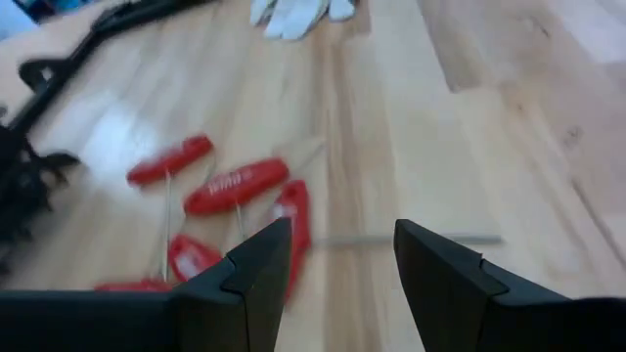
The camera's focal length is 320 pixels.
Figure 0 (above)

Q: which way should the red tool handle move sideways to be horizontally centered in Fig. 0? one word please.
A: right
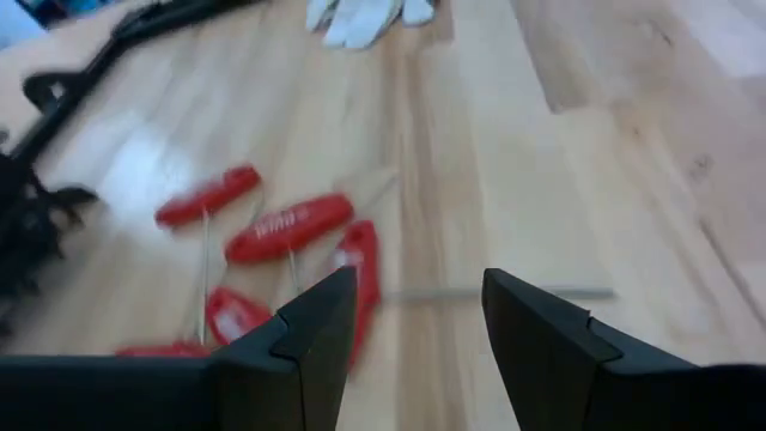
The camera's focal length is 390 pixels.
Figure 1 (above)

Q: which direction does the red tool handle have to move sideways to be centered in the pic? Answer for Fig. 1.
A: right
